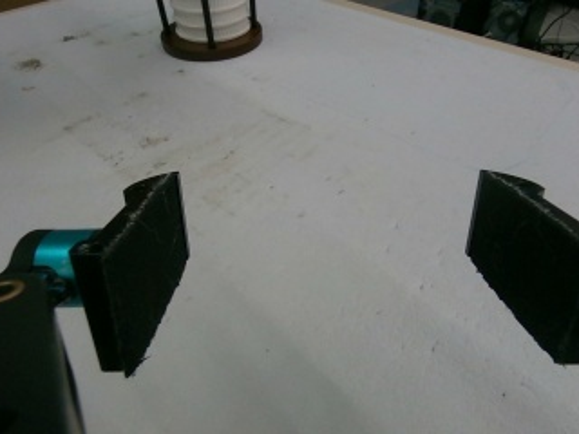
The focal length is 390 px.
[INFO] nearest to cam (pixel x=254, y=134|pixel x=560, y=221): pixel x=560, y=221
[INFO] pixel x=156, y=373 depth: 172 millimeters
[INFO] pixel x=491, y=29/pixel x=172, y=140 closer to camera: pixel x=172, y=140
